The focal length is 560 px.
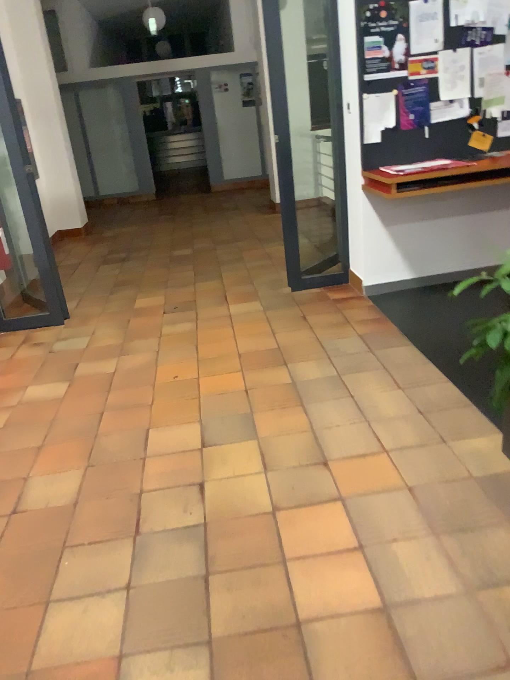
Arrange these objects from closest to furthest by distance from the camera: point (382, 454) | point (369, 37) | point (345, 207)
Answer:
1. point (382, 454)
2. point (369, 37)
3. point (345, 207)

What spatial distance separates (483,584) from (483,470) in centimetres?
57

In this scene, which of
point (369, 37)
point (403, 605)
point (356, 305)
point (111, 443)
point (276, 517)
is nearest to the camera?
point (403, 605)

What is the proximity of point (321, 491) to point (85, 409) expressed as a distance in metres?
1.42

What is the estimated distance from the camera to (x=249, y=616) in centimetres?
163

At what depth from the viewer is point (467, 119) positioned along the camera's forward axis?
12.2 ft

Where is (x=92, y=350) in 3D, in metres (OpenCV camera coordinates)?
(-1.06, 0.12, 3.71)

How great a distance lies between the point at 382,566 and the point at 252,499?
1.84ft

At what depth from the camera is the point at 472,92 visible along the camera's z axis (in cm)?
366

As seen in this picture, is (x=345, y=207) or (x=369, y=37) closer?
(x=369, y=37)

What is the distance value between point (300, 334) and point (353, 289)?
3.01 feet

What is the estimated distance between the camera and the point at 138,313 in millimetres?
4297

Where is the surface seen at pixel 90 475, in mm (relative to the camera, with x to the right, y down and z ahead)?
(-690, 603, 2375)

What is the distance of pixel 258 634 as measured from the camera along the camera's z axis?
157cm

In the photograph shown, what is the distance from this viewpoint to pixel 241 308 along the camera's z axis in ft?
13.7

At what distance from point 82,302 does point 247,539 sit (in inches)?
128

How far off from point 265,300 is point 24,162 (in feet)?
6.58

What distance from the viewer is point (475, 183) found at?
360 centimetres

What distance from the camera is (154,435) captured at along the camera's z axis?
2623 mm

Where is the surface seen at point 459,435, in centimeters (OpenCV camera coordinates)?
(86, 43, 236)

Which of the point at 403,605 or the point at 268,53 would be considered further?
the point at 268,53

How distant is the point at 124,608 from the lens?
5.59 feet

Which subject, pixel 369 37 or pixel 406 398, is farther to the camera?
pixel 369 37
